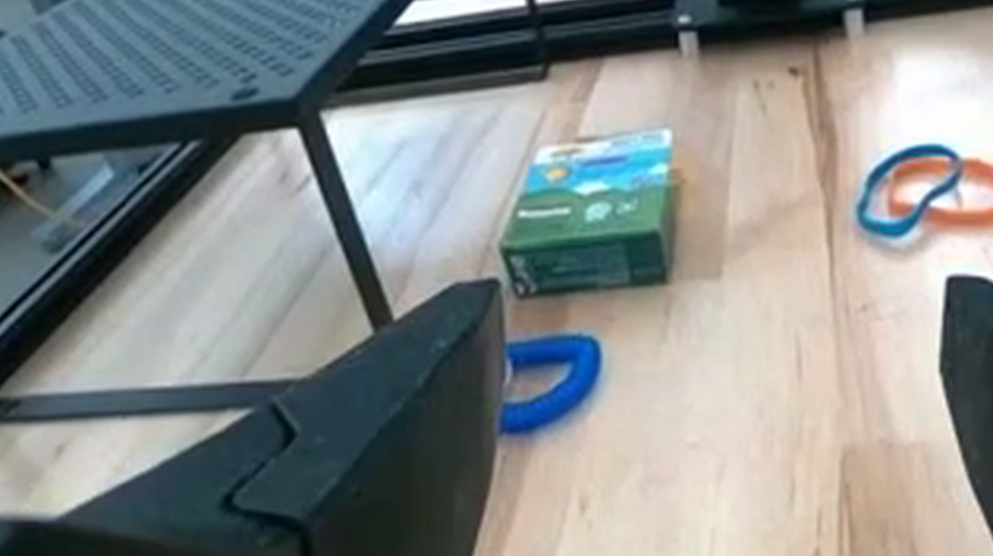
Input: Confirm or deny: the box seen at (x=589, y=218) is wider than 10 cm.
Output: No.
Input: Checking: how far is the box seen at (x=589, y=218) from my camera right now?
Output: 45 cm.
